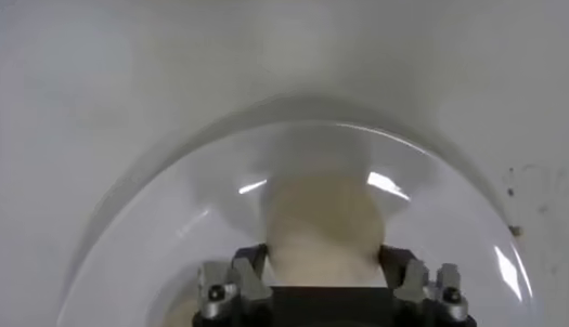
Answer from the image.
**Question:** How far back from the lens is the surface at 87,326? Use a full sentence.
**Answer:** From where the picture was taken, the surface at 87,326 is about 8.6 inches away.

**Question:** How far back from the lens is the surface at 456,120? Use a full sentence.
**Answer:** From where the picture was taken, the surface at 456,120 is about 10.2 inches away.

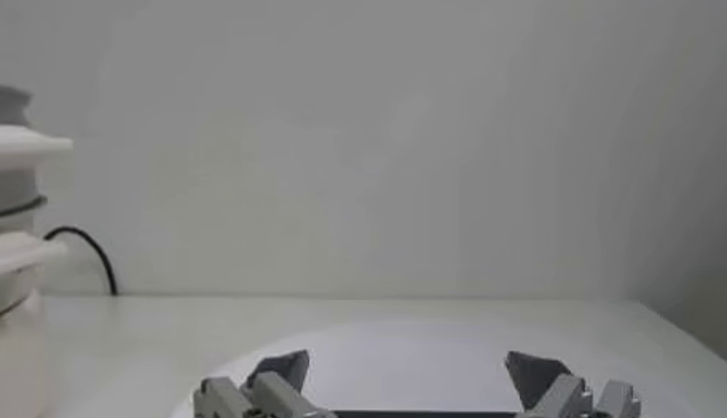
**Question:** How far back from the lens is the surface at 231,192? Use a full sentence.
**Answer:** From where the picture was taken, the surface at 231,192 is about 24.4 inches away.

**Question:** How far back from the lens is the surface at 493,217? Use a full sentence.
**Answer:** From where the picture was taken, the surface at 493,217 is about 23.7 inches away.

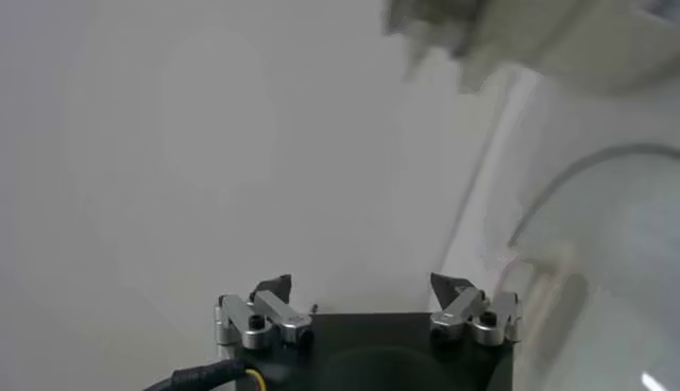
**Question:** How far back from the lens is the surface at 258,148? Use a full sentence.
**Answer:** From where the picture was taken, the surface at 258,148 is about 27.6 inches away.

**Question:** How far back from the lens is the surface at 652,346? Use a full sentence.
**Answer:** From where the picture was taken, the surface at 652,346 is about 8.2 inches away.

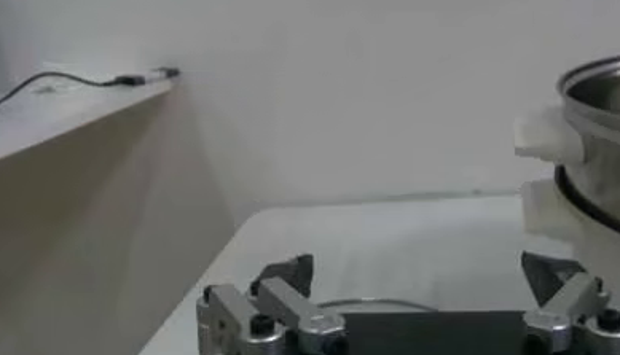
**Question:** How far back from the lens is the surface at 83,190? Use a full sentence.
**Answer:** From where the picture was taken, the surface at 83,190 is about 35.2 inches away.

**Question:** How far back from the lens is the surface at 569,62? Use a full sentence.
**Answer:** From where the picture was taken, the surface at 569,62 is about 24.8 inches away.

